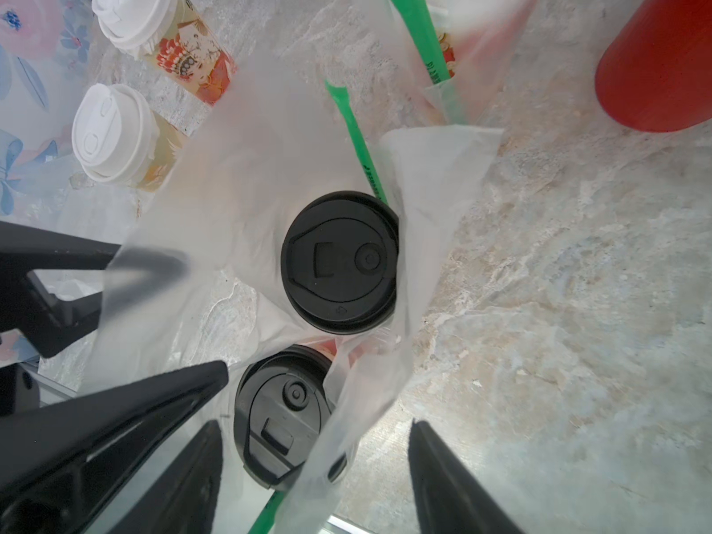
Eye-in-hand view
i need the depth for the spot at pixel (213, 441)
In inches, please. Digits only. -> 3.3
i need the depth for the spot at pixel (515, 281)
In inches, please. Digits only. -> 13.1
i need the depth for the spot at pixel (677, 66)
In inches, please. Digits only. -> 9.8
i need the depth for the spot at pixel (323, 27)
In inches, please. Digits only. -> 16.0
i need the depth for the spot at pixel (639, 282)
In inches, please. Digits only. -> 12.2
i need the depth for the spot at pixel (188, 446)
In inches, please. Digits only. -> 3.0
